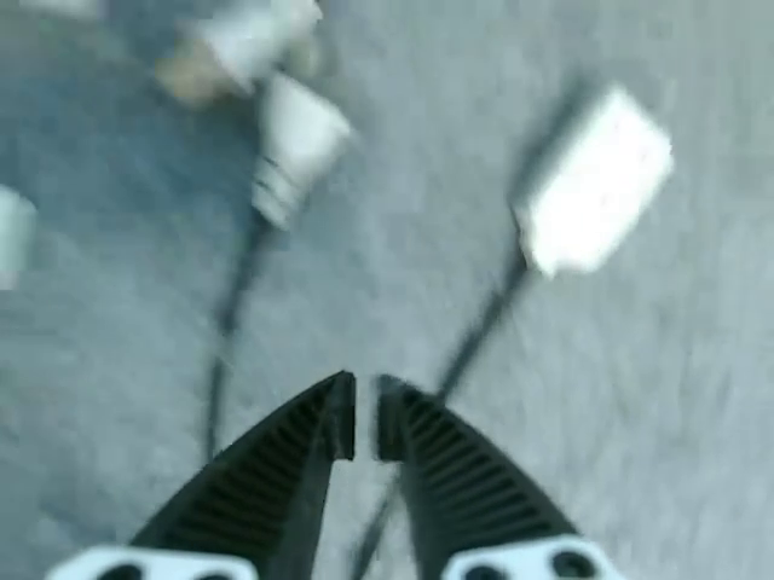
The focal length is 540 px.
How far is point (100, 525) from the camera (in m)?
0.174
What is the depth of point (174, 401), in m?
0.177
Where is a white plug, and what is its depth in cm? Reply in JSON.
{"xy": [305, 132], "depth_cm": 18.1}
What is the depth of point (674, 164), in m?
0.209
